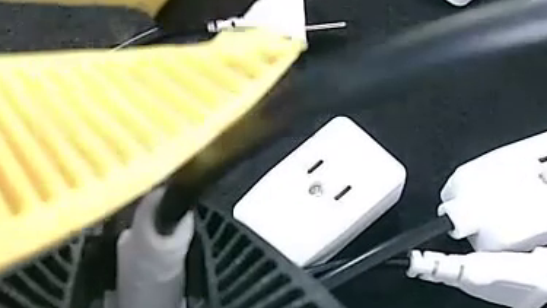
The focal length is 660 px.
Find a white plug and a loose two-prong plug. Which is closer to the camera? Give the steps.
White plug: pixel (146, 291), depth: about 10.9 cm
Loose two-prong plug: pixel (506, 276), depth: about 18.9 cm
Comparison: 10.9 < 18.9
Closer to the camera: white plug
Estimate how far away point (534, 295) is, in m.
0.187
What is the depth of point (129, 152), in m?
0.078
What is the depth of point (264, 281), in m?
0.101
